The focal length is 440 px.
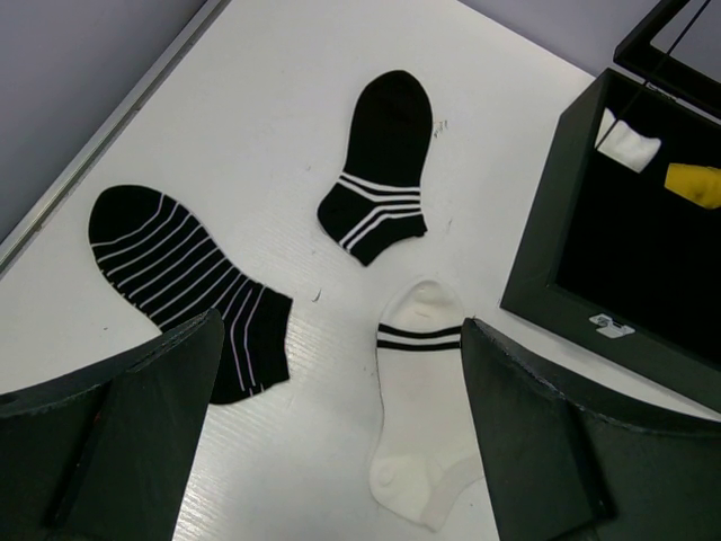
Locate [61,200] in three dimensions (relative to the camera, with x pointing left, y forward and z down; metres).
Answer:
(0.253, 0.371, -0.062)

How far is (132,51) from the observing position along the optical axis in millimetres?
418

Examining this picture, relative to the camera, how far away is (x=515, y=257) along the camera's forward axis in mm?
420

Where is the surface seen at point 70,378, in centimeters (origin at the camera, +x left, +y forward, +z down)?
(6.0, 9.0, 2.2)

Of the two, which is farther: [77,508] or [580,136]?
[580,136]

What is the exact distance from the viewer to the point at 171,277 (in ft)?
1.163

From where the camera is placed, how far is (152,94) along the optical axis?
405mm

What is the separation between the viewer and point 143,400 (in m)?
0.096

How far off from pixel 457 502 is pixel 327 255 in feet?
0.751

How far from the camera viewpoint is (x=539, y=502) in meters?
0.086

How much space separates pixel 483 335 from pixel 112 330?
1.025ft

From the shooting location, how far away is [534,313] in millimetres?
387

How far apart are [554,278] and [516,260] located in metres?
0.081

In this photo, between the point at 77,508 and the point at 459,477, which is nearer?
the point at 77,508

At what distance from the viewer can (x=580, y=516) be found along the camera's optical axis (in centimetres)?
7.1

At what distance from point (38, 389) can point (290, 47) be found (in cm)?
43.9

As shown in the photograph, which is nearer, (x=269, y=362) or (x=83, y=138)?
(x=269, y=362)

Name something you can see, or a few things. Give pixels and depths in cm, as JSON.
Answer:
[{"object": "cream sock", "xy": [421, 423], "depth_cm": 35.9}]
